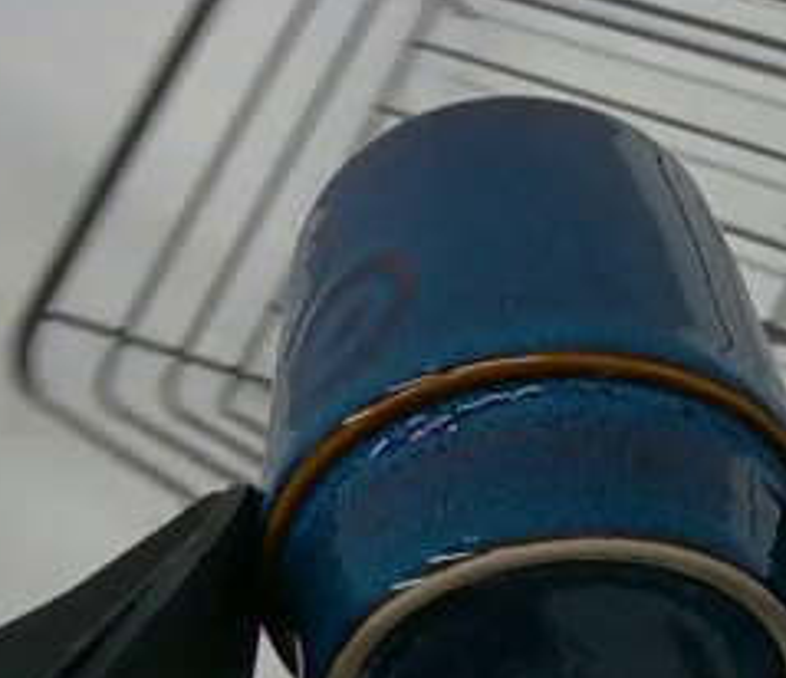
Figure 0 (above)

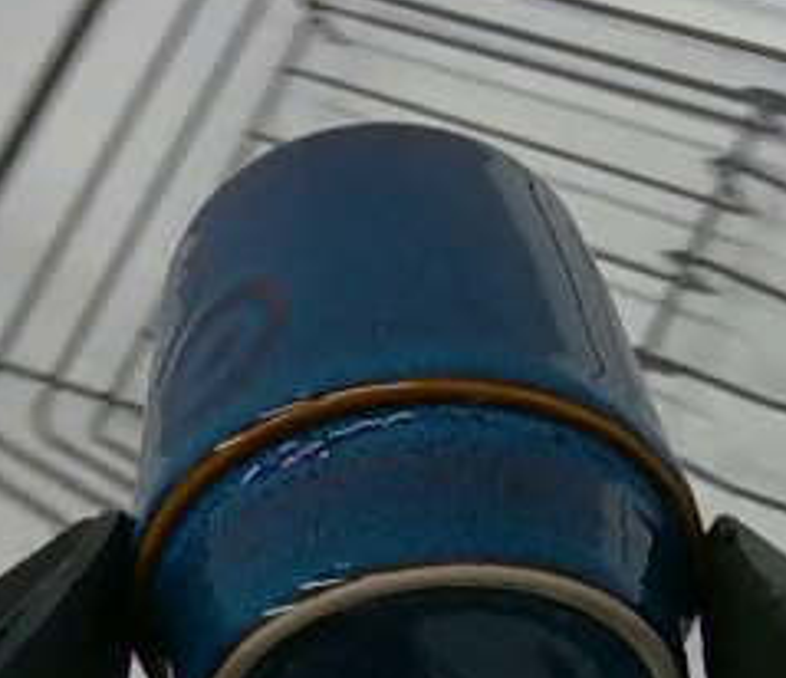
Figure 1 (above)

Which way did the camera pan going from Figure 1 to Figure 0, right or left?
left
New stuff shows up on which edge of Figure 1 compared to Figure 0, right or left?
right
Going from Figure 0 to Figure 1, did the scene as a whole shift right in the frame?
no
